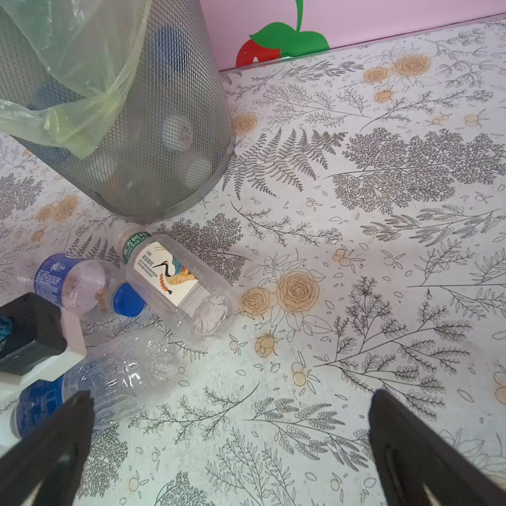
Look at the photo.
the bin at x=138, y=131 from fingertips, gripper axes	left 80 mm / up 59 mm / forward 211 mm
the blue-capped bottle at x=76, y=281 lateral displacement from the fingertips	left 156 mm
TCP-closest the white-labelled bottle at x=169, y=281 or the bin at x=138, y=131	the white-labelled bottle
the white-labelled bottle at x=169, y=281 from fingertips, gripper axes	left 50 mm / down 44 mm / forward 140 mm
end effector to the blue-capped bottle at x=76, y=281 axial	186 mm
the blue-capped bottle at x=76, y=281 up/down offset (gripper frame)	down 73 mm
